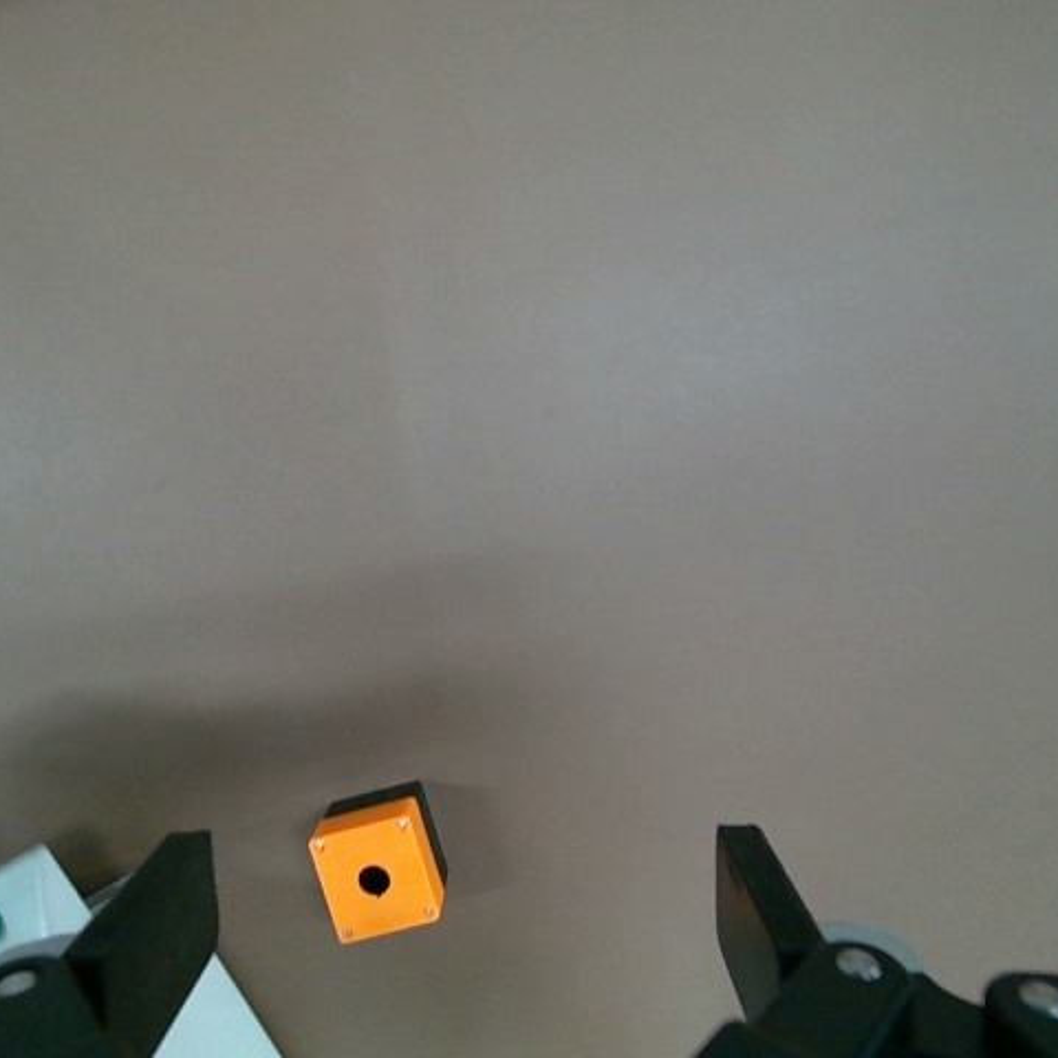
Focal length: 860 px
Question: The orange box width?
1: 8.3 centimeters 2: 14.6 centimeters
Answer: 1

